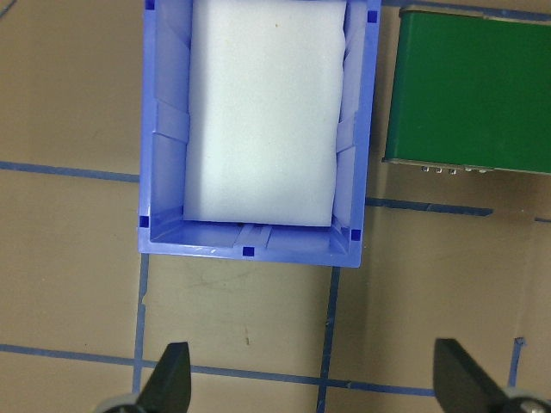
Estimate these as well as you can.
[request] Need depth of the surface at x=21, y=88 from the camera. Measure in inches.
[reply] 19.0
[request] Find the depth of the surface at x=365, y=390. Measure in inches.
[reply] 20.0
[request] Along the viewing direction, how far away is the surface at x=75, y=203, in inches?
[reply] 19.5
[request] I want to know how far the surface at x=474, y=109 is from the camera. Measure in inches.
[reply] 16.0
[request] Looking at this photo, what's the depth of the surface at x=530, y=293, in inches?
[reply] 19.3
